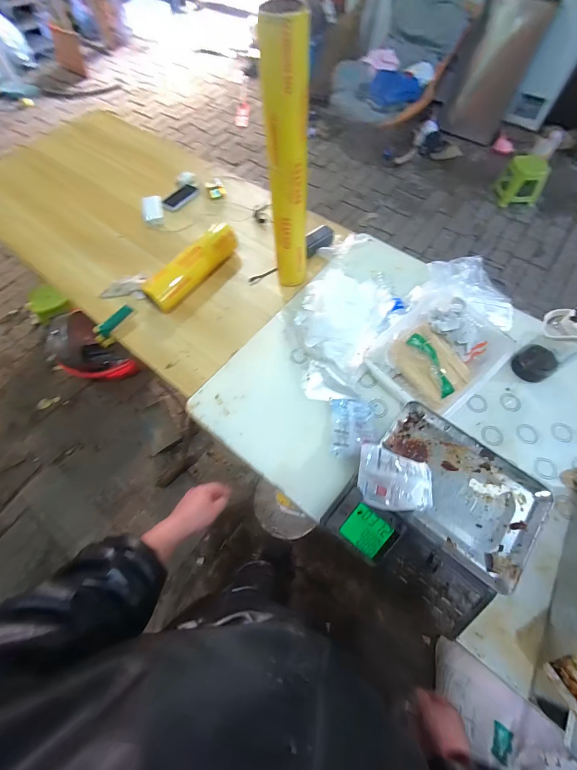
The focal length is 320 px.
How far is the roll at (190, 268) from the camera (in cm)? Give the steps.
Edges: (151, 301), (235, 234)
True span ≈ 35.9 cm
Span in pixels = √((235 − 151)² + (301 − 234)²) = 107 px
Depth = focal length × true span / span in pixels = 320 × 35.9 / 107 = 107.4 cm
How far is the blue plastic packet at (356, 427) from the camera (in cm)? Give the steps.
Edges: (353, 398), (353, 457)
True span ≈ 15.1 cm
Span in pixels = 457 − 398 = 59 px
Depth = focal length × true span / span in pixels = 320 × 15.1 / 59 = 81.9 cm
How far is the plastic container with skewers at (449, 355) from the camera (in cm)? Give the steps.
Edges: (474, 308), (395, 399)
True span ≈ 33.1 cm
Span in pixels = √((474 − 395)² + (399 − 308)²) = 121 px
Depth = focal length × true span / span in pixels = 320 × 33.1 / 121 = 87.5 cm
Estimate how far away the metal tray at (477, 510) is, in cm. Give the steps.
Edges: (380, 441), (531, 546)
True span ≈ 38.4 cm
Span in pixels = √((531 − 380)² + (546 − 441)²) = 184 px
Depth = focal length × true span / span in pixels = 320 × 38.4 / 184 = 66.8 cm
